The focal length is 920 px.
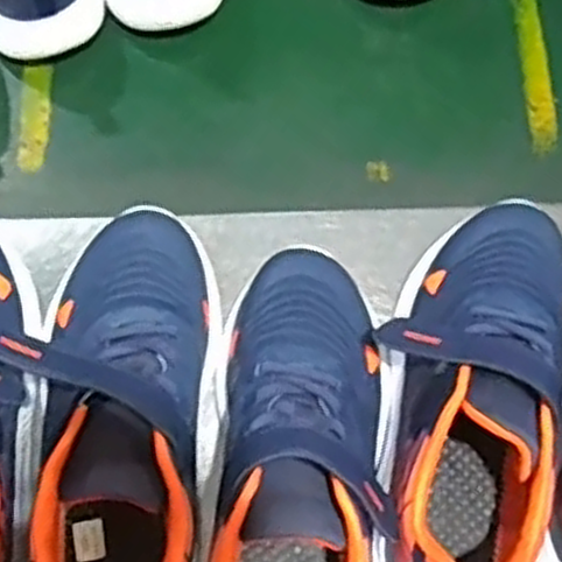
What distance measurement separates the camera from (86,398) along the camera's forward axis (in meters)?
0.453

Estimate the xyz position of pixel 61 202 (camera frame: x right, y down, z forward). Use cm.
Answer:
(-14.4, -5.2, 60.3)

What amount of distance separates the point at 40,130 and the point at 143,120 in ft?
0.226

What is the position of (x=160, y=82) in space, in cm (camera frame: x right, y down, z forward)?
(-8.4, -13.8, 64.1)

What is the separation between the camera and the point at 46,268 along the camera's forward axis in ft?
1.794

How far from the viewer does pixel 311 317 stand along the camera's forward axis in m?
0.508

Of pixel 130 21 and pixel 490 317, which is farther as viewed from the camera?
pixel 130 21

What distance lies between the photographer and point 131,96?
63.2 cm

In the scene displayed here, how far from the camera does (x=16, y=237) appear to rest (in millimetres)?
551

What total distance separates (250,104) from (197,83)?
0.131 ft

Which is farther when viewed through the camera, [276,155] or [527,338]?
[276,155]

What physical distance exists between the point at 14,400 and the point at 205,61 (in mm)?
301

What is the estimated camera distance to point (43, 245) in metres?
0.558

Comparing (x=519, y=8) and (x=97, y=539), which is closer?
(x=97, y=539)

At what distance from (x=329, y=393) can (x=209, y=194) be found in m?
0.204

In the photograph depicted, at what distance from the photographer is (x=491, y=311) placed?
19.89 inches

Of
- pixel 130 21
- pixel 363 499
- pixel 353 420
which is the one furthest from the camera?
pixel 130 21

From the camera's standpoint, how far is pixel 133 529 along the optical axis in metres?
0.490

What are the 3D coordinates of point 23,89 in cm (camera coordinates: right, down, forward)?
(-17.4, -13.0, 62.6)

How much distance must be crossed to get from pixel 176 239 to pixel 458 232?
16.9 centimetres

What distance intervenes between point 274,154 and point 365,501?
29.0cm

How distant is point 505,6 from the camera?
681 mm

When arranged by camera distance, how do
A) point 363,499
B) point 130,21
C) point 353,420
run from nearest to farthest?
1. point 363,499
2. point 353,420
3. point 130,21
